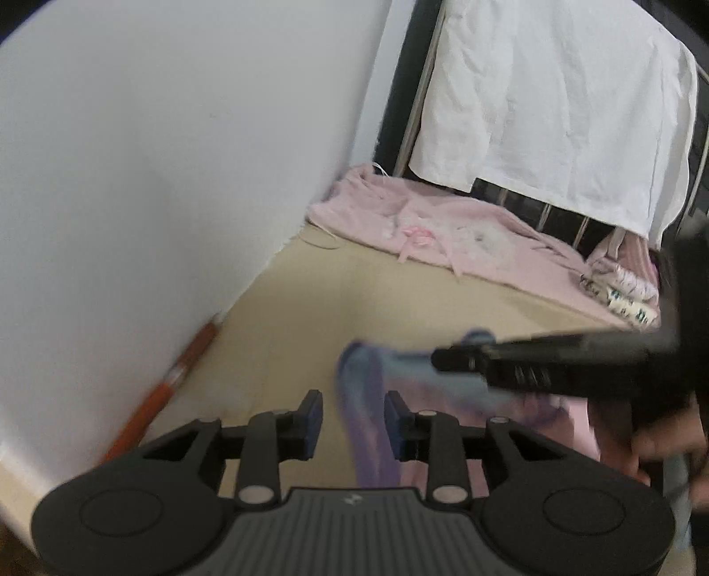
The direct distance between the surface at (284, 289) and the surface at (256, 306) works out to 4 cm.
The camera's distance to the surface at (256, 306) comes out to 30 cm.
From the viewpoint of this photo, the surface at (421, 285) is 42 cm away.
